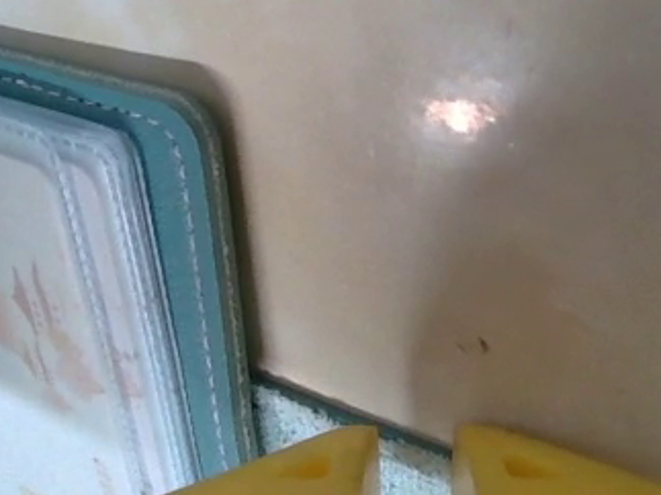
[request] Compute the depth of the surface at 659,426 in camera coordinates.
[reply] 8 centimetres.
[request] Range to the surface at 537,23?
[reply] 6 centimetres.
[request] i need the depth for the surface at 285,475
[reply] 8 centimetres.
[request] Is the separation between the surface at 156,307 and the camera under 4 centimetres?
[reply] No.
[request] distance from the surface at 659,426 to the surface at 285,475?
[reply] 4 centimetres.
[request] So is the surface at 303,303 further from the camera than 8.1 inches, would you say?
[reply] No.
